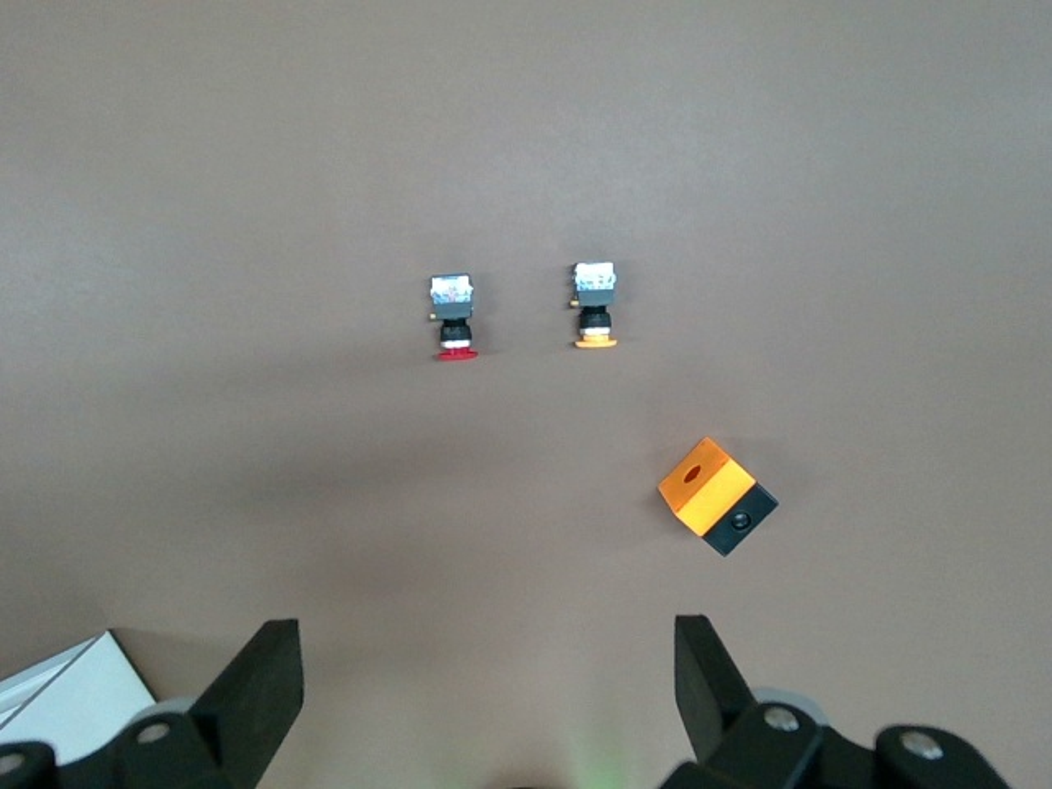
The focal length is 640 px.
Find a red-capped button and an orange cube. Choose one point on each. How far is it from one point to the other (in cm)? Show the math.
Red-capped button: at (456, 316), depth: about 57.6 cm
Orange cube: at (715, 493), depth: about 56.9 cm
Gap in the image plane: about 28.2 cm
Depth gap = 57.6 - 56.9 = 0.7 cm
Straight-line distance = sqrt(gap in the image plane^2 + depth gap^2) = sqrt(28.2^2 + 0.7^2) = 28.2 cm
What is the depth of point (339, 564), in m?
0.651
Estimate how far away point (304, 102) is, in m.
0.554
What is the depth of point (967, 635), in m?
0.691
